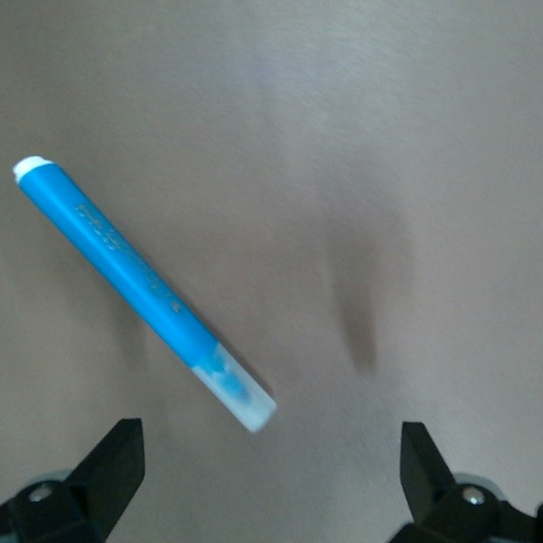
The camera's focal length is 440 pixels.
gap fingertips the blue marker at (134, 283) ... 0.08 m
